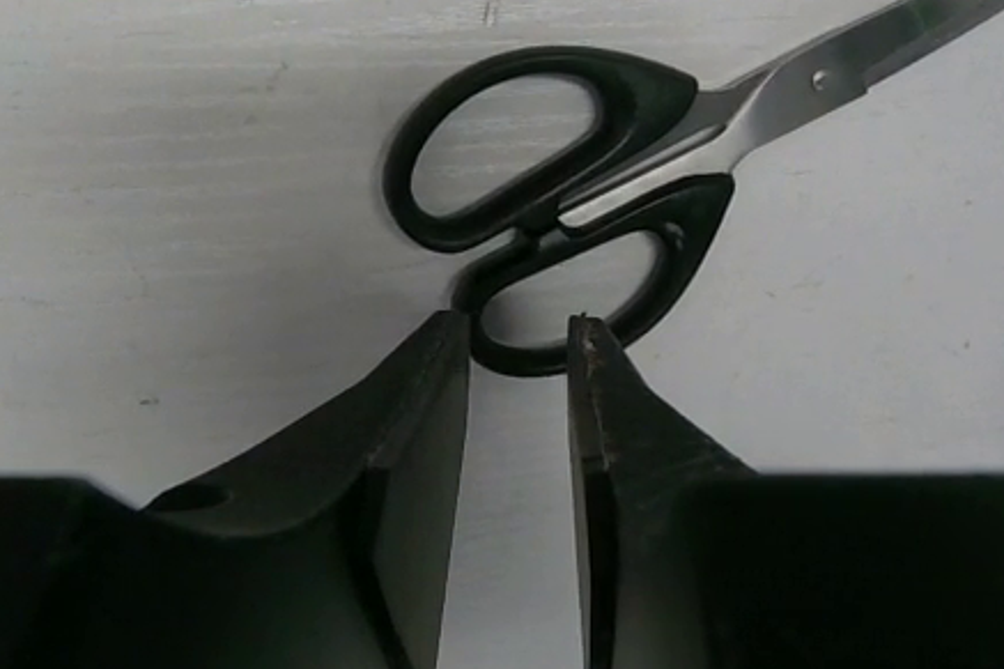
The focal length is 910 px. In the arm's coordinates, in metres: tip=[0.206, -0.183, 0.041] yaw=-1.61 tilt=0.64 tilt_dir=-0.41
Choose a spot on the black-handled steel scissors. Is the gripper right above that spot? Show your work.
Black-handled steel scissors: pixel (665, 143)
Where the gripper would land: (484, 279)
Offset right in the image ~ 0.036 m
Offset up in the image ~ 0.024 m
Image right, in the arm's axes = (cos(yaw), sin(yaw)) = (cos(-1.61), sin(-1.61)) = (-0.039, -0.999)
Image up, in the arm's axes = (-sin(yaw), cos(yaw)) = (0.999, -0.039)
Move = offset right * image right + offset up * image up = 0.036 * (-0.039, -0.999) + 0.024 * (0.999, -0.039) = (0.023, -0.037) m
Goal = tip + move = (0.206, -0.183) + (0.023, -0.037) = (0.229, -0.220) m
Length of the move = sqrt(0.023**2 + (-0.037)**2) = 0.044 m
Lined up (within 0.02 m)? 0.044 >= 0.02, so no
